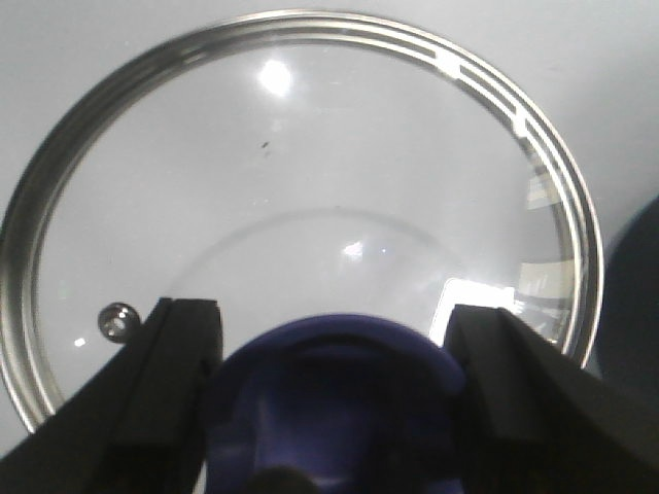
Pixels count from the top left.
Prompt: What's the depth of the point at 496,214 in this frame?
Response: 24 centimetres

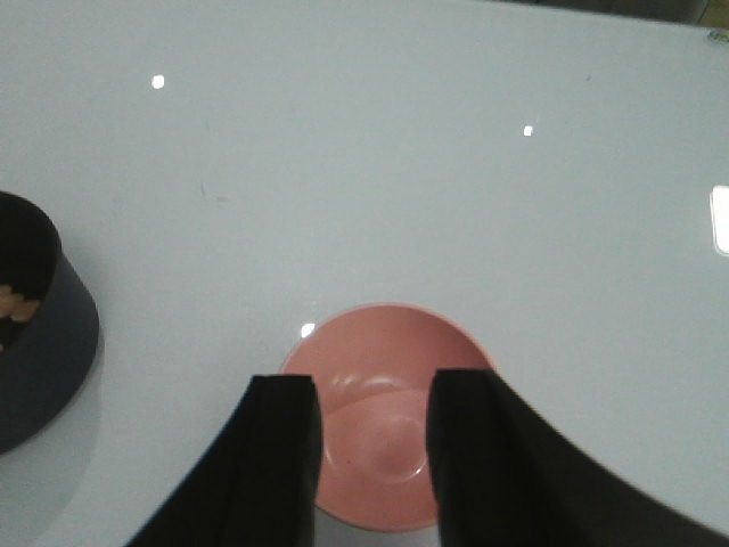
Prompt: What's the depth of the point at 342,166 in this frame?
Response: 52 centimetres

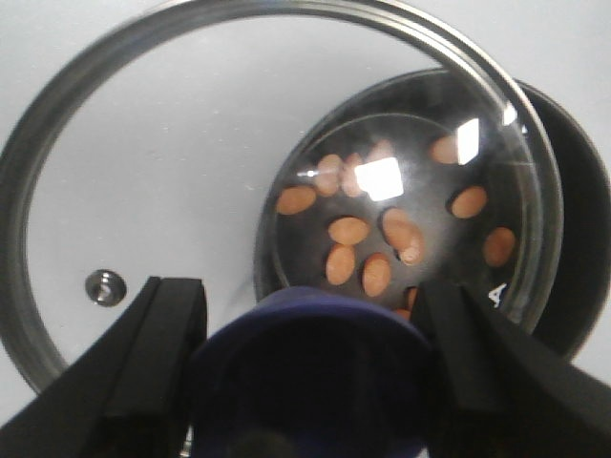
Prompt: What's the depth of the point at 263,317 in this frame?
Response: 9 centimetres

